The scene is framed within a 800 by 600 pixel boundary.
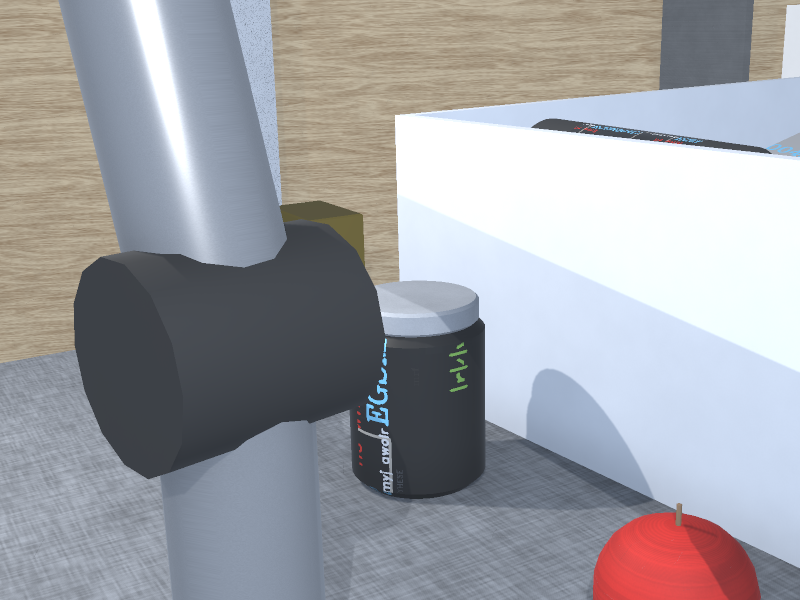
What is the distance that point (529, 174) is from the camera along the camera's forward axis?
0.672 m

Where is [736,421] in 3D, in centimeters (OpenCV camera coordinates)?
(18.9, 6.8, 56.7)

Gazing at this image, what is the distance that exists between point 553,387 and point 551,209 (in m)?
0.123

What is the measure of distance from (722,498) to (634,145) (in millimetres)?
212

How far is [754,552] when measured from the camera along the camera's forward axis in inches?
22.31

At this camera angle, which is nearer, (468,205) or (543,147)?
(543,147)

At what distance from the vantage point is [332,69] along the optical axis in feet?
11.151

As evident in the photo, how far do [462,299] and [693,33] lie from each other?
9.811ft

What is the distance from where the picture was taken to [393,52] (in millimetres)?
3407

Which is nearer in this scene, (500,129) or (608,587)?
(608,587)

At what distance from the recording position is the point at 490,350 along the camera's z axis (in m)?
0.741

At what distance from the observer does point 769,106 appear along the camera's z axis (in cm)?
103.8

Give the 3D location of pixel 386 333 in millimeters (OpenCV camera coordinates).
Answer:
(-8, 20, 612)

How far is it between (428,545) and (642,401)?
0.526 ft

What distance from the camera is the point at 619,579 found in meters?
0.450

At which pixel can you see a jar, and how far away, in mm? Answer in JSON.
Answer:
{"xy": [424, 394], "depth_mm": 615}

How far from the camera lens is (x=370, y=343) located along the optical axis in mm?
366
